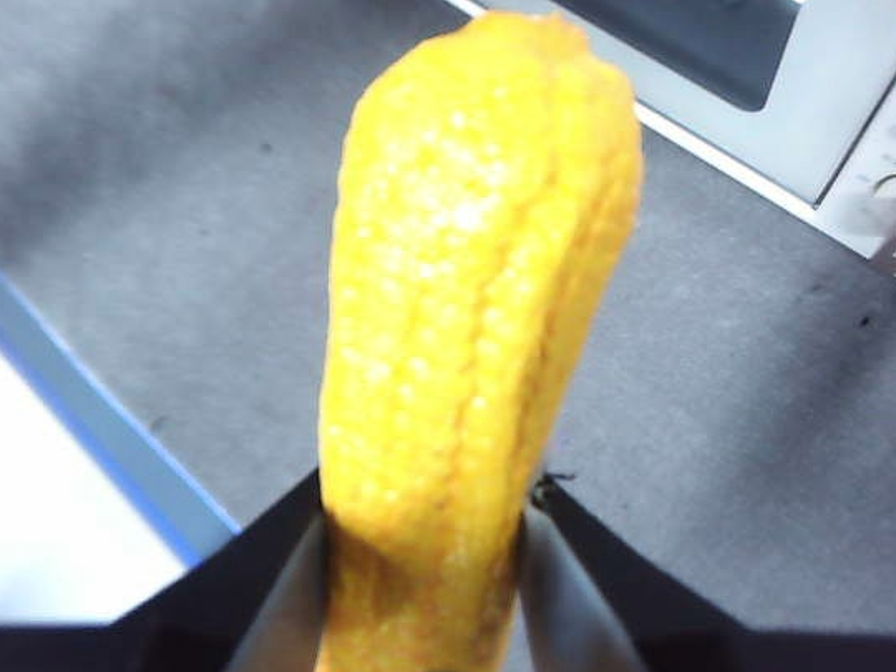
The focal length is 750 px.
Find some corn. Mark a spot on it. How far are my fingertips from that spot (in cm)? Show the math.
Where the fingertips would meet: pixel (427, 485), depth ≈ 13.4 cm
Corn: pixel (473, 312), depth ≈ 8.9 cm
Ahead = object depth − fingertip depth = 8.9 − 13.4 = -4.5 cm
Right of the fingertips ≈ 0.6 cm
Down from the fingertips ≈ -2.9 cm
Total distance = √(ahead² + right² + down²) = √((-4.5)² + 0.6² + (-2.9)²) = 5.4 cm
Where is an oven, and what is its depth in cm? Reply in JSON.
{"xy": [863, 97], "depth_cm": 23.4}
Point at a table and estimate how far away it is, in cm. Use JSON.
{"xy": [133, 163], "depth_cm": 43.0}
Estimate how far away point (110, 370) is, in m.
0.40
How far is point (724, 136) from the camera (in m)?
0.30
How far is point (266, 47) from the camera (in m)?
0.43
